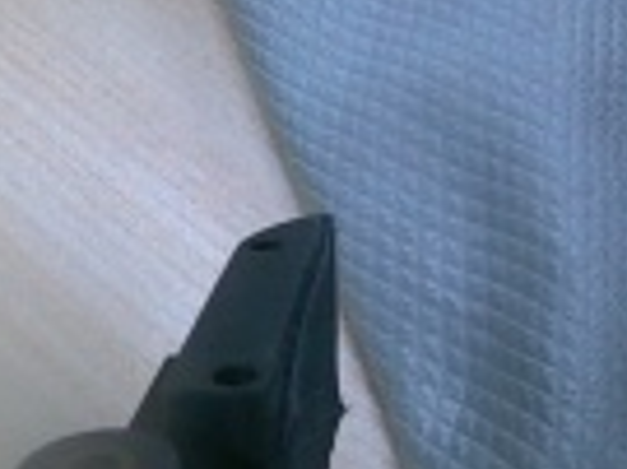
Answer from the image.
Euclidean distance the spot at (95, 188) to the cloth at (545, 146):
7 cm
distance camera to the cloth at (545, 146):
13 cm
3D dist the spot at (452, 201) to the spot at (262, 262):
5 cm
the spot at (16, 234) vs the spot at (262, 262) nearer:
the spot at (262, 262)
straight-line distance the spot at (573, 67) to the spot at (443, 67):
2 cm
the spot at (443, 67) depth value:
14 cm
